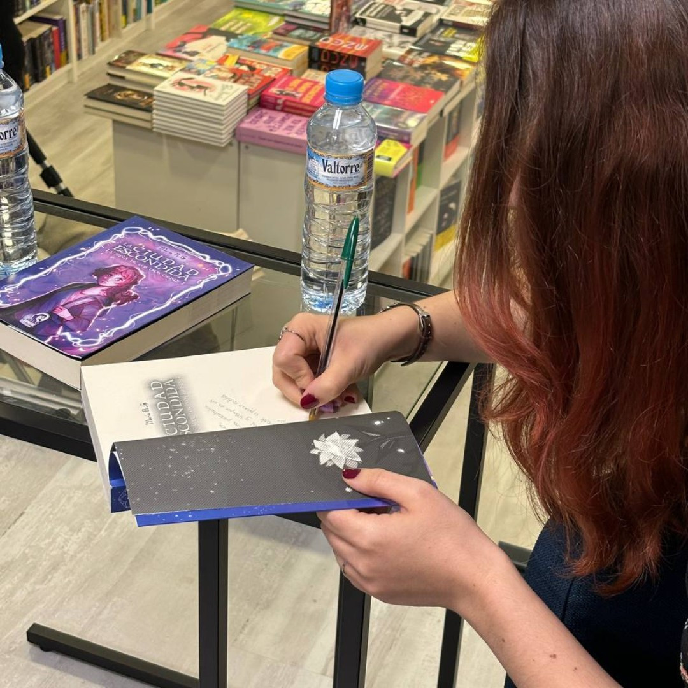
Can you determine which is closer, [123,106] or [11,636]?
[11,636]

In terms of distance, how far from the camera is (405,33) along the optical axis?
3.02 metres

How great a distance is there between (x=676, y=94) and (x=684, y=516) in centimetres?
37

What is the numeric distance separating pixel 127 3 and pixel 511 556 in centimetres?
361

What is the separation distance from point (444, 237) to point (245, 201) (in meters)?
0.78

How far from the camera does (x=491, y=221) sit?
821 mm

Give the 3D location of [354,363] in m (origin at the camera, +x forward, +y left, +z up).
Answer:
(1.00, -0.01, -0.02)

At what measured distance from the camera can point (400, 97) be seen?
105 inches

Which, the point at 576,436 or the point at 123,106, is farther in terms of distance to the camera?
the point at 123,106

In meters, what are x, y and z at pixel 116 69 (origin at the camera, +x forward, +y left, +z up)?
(2.74, 0.62, 0.74)

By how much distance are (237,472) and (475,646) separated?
1.15m

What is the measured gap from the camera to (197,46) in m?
2.82

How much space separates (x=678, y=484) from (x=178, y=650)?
1.21 meters

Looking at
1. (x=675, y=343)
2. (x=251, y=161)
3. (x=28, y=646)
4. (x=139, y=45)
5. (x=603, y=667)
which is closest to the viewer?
(x=675, y=343)

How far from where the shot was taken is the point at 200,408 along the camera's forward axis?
3.14 feet

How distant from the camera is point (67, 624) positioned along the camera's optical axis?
1.83m

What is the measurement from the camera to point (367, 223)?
1.27 metres

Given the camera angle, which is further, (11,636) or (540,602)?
(11,636)

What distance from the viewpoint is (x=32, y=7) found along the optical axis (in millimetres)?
4047

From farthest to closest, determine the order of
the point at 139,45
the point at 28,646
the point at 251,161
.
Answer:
1. the point at 139,45
2. the point at 251,161
3. the point at 28,646

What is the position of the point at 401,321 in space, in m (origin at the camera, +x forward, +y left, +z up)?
(1.09, -0.06, 0.02)

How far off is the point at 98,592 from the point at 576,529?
119cm

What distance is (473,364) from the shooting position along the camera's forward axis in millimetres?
1151
